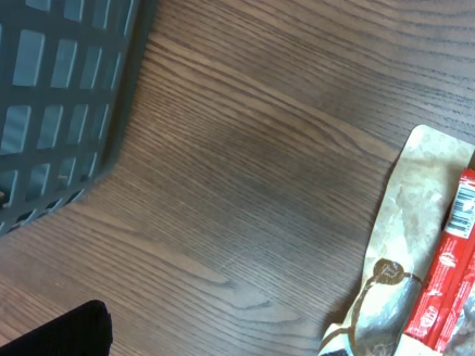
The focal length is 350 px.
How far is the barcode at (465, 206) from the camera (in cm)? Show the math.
True span ≈ 3.2 cm
Edges: (457, 236), (472, 187)
Apparent span = sqrt((472 - 457)^2 + (236 - 187)^2) = 51 px
Depth = focal length * true span / apparent span = 350 * 3.2 / 51 = 22.0 cm
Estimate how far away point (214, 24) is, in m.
0.264
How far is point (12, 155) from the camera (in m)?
0.177
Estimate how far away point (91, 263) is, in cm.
33.5
